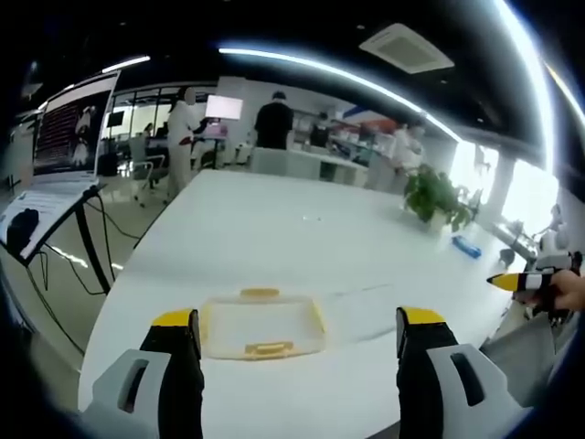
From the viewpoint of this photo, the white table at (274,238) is 0.50 m away.
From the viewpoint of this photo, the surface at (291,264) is 0.41 m away.
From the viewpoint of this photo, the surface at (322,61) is 2.60 m away.
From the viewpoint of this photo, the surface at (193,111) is 1.63 m away.
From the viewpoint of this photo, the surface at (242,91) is 3.62 m away.
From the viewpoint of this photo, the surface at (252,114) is 3.88 m away.
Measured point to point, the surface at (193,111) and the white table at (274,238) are 1.99 m apart.
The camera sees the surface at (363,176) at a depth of 2.90 m.
